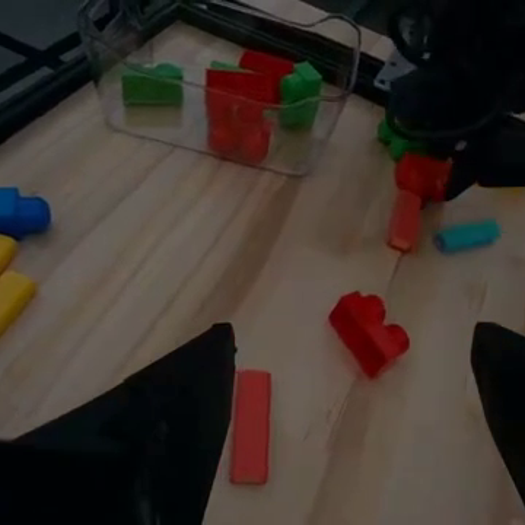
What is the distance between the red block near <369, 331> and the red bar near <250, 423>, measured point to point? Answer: Roughly 11.3cm.
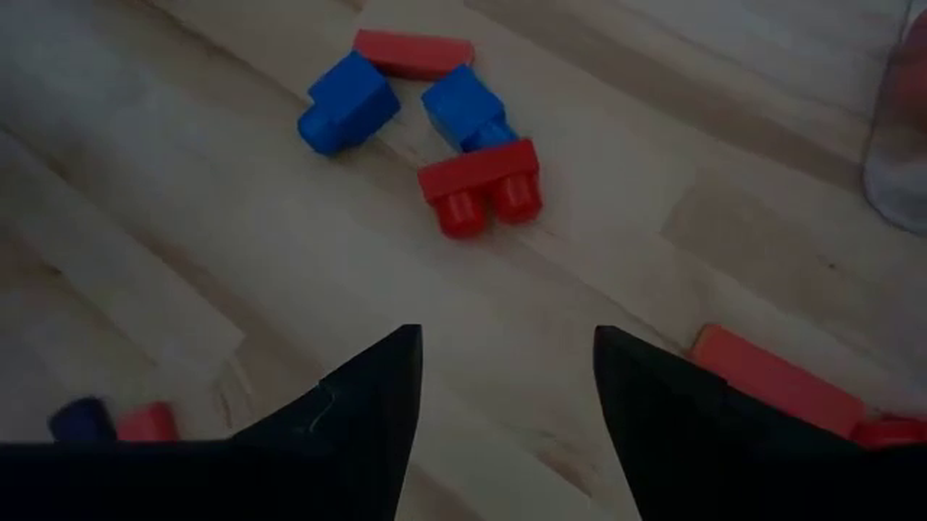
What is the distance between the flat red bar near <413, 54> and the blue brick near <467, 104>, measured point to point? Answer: Roughly 6.2cm.
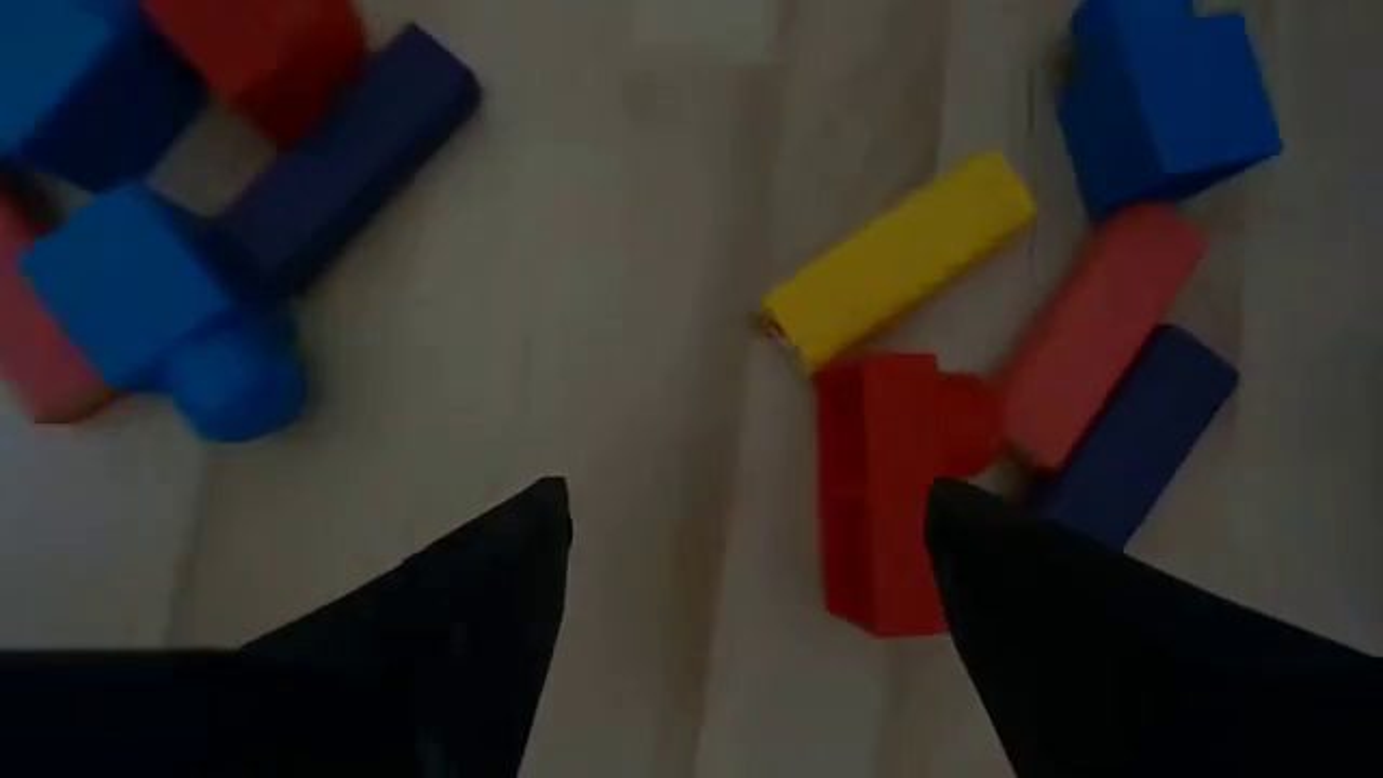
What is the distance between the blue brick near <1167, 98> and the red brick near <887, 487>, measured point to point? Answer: Roughly 12.2cm.
